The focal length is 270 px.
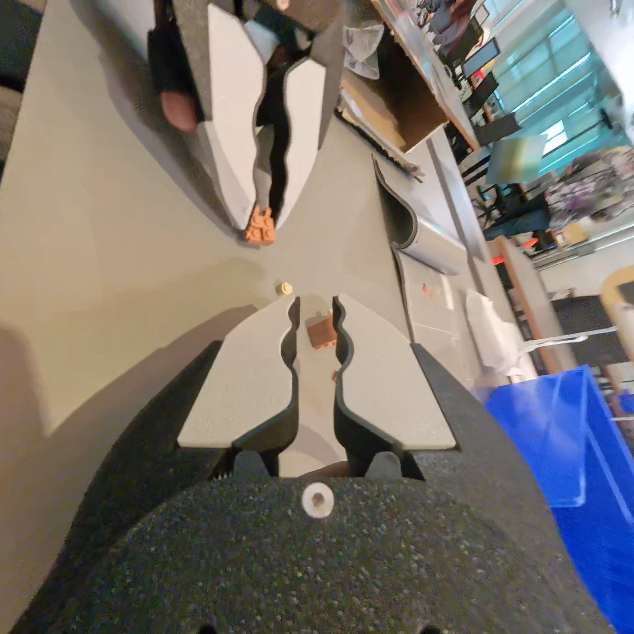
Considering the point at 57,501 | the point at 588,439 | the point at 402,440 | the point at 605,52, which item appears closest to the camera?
the point at 402,440

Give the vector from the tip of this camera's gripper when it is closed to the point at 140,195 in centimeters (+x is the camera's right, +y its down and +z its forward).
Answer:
(-9.6, -5.7, 0.2)

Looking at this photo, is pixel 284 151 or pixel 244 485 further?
pixel 284 151

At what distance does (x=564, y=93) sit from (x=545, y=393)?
747.5 centimetres

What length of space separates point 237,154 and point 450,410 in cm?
15.0

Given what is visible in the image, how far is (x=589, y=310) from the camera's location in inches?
86.84

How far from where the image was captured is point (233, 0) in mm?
120

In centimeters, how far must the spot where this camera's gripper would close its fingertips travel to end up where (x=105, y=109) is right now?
15.8

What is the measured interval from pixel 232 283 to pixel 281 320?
7.5cm

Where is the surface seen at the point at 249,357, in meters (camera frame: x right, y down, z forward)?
(-0.022, 0.013, 0.088)

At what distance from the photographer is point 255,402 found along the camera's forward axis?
73mm

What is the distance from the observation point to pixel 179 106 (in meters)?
0.14

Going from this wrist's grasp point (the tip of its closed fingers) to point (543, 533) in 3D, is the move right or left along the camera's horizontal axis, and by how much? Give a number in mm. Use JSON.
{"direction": "right", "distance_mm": 42}

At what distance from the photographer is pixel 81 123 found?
0.451 ft

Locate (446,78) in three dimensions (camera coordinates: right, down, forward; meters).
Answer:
(1.175, -2.166, 2.418)

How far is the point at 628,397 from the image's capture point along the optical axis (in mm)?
2800

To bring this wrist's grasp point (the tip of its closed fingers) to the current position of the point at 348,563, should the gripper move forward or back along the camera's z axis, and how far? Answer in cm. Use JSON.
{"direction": "back", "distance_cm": 10.2}

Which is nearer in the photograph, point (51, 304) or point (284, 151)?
point (51, 304)

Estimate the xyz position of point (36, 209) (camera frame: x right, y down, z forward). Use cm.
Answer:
(-12.1, -4.6, 11.5)

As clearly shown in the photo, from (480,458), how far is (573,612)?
2.4 centimetres

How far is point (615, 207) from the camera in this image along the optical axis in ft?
6.70

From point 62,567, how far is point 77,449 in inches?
2.95

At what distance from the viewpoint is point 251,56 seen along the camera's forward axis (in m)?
0.13

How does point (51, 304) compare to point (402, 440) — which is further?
point (51, 304)

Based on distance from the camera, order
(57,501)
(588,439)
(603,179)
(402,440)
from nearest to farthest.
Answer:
(402,440)
(57,501)
(588,439)
(603,179)

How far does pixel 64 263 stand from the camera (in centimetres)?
11.6

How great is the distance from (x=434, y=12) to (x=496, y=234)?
2.28 m
